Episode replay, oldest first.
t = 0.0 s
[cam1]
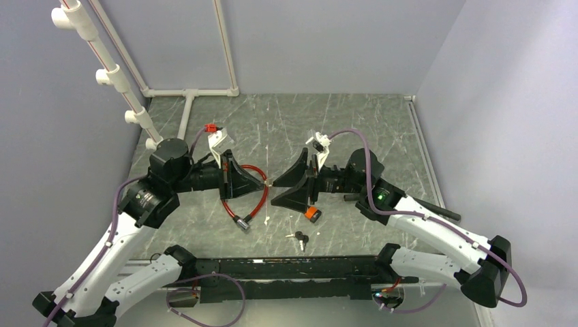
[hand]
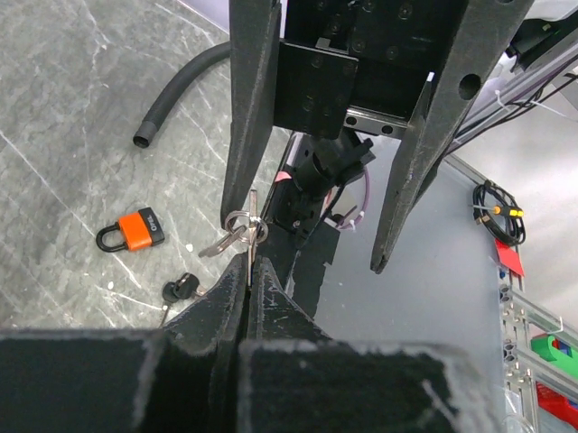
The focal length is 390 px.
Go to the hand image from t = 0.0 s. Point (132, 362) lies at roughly 3 centimetres from the camera.
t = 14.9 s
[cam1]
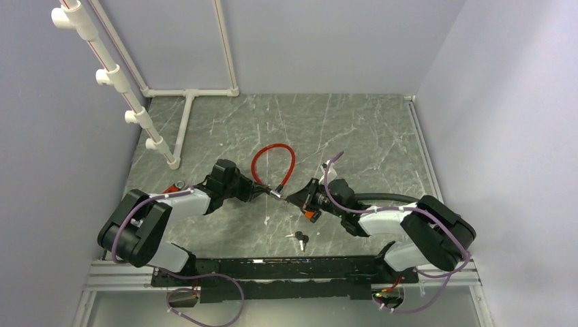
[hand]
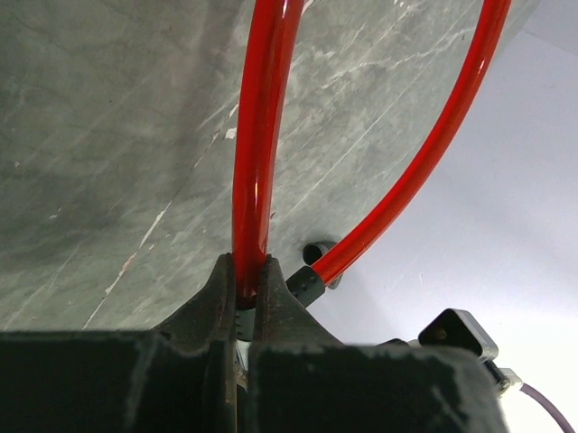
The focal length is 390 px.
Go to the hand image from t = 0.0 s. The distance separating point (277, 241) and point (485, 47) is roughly 44 centimetres.
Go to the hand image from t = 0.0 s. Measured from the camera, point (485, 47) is 15 centimetres away.
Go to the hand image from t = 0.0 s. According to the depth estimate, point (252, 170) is 18 centimetres from the camera.
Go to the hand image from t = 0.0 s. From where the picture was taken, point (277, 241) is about 56 centimetres away.
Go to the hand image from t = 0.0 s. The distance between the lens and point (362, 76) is 20 centimetres.
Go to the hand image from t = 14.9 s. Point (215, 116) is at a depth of 15 centimetres.
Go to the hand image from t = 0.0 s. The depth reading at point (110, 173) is 48 centimetres.
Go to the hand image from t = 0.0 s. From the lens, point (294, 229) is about 58 centimetres away.
